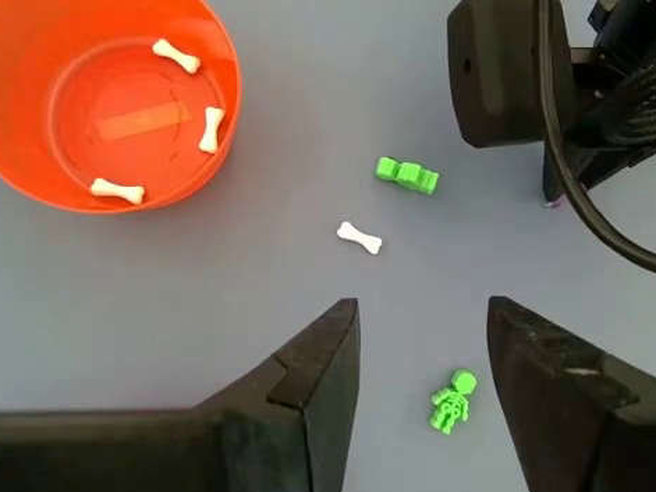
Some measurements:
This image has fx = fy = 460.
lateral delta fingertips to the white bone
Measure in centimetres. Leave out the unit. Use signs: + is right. -2.3
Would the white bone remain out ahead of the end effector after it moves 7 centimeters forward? Yes.
